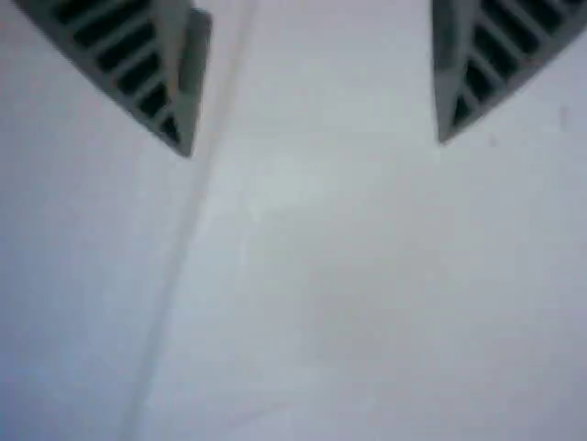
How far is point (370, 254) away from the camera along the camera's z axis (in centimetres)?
16.2

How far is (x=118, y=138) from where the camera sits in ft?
0.505

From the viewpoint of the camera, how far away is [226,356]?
172 mm

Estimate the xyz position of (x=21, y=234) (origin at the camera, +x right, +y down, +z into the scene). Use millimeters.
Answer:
(-102, 8, 162)

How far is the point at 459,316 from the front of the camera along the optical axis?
16.7 cm

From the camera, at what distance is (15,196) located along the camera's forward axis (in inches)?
6.27

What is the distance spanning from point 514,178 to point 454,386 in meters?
0.087

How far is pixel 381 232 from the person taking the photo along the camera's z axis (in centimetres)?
16.0

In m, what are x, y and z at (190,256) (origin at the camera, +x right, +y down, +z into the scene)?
(-0.037, 0.016, 0.163)

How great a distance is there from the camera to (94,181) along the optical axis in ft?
0.517

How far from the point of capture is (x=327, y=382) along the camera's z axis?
0.174m

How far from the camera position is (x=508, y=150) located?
15.3 centimetres

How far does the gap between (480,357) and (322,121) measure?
114 millimetres

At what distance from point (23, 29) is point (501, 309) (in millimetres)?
206

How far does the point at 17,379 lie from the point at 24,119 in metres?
0.108

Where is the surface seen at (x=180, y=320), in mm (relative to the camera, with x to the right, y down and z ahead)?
(-42, 42, 169)

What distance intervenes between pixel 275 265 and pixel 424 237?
0.058m
